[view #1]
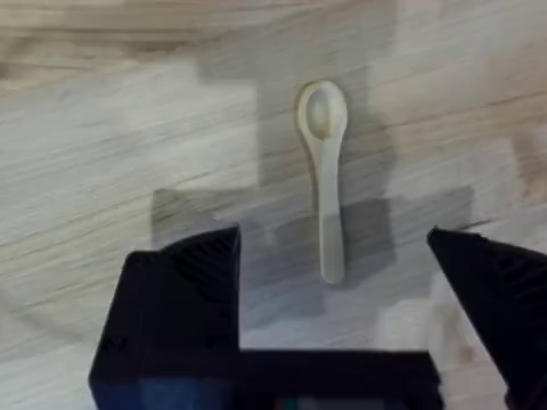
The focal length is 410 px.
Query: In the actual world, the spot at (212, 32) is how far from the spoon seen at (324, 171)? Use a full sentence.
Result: A straight line from the spot at (212, 32) to the spoon seen at (324, 171) would be 9.2 cm long.
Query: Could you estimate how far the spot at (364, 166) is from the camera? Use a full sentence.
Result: The spot at (364, 166) has a depth from the camera of 23.4 cm.
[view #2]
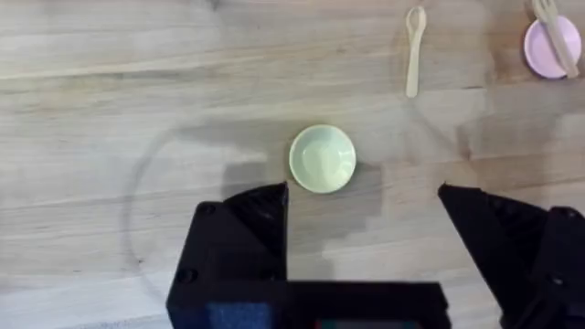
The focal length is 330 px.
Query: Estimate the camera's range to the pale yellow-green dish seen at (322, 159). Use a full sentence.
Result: The camera sees the pale yellow-green dish seen at (322, 159) at a depth of 39.8 cm.
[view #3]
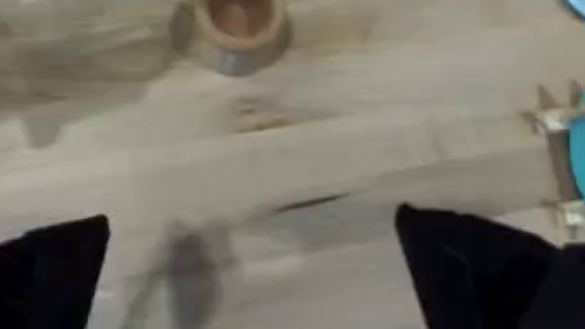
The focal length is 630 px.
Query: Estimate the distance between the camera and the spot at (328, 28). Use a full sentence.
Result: From the look of it, the spot at (328, 28) is 46.9 cm from the camera.
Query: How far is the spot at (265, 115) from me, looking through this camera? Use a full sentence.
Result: The estimated depth of the spot at (265, 115) from the camera is 45.0 cm.
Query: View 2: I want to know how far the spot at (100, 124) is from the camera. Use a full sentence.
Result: Along the camera's viewing axis, the spot at (100, 124) is 37.1 cm out.
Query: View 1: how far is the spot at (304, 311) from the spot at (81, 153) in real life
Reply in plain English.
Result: Straight-line distance, the spot at (81, 153) to the spot at (304, 311): 15.3 cm.
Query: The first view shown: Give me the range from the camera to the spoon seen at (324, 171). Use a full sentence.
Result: The camera is separated from the spoon seen at (324, 171) by 22.7 cm.
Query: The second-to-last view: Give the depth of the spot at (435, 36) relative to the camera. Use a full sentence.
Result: The depth at the spot at (435, 36) is 41.7 cm.
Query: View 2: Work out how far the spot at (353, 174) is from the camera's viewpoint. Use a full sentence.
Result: The spot at (353, 174) is at a depth of 40.8 cm.
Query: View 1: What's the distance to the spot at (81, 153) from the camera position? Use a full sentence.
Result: Measured from the camera, the spot at (81, 153) is 20.9 cm away.
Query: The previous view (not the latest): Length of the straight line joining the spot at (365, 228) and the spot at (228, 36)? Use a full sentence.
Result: A string stretched from the spot at (365, 228) to the spot at (228, 36) would measure 28.1 cm.
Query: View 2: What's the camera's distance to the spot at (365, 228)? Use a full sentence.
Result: The distance from the camera to the spot at (365, 228) comes out to 41.1 cm.
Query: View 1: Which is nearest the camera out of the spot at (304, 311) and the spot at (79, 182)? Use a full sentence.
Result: Of the spot at (304, 311) and the spot at (79, 182), nearest the camera position is the spot at (79, 182).
